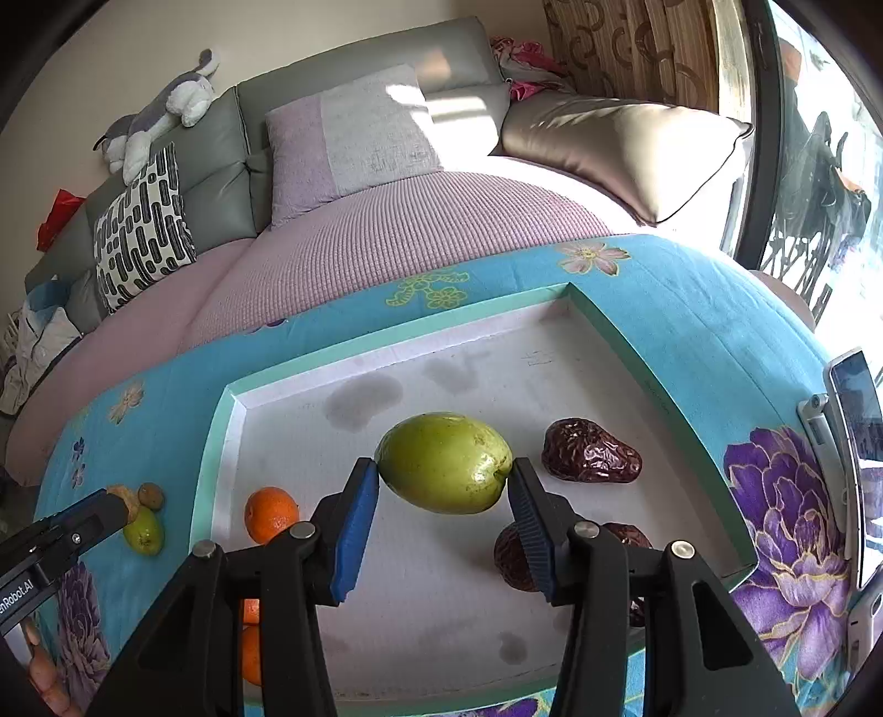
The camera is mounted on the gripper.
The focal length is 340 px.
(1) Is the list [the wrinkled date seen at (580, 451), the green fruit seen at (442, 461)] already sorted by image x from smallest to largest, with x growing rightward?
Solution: no
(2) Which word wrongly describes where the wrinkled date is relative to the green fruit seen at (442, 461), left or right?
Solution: left
